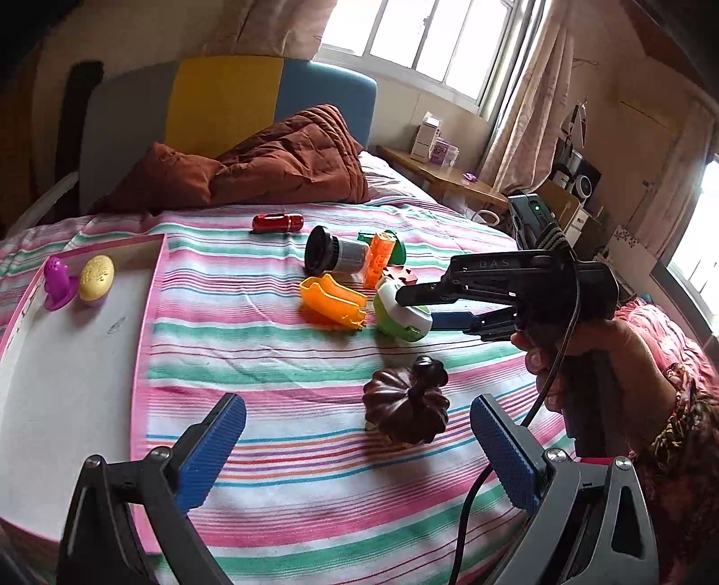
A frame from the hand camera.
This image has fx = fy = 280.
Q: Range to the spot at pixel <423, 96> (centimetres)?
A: I'd estimate 109.1 cm.
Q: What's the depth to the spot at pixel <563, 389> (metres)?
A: The spot at pixel <563, 389> sits about 0.142 m away.
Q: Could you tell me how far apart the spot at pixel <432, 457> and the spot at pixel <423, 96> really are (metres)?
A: Just about 1.577 m.
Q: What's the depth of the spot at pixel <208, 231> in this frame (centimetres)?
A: Somewhere near 32.4 cm.
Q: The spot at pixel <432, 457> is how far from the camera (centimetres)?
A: Roughly 18.0 cm.
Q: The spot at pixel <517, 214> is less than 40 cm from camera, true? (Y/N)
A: Y.
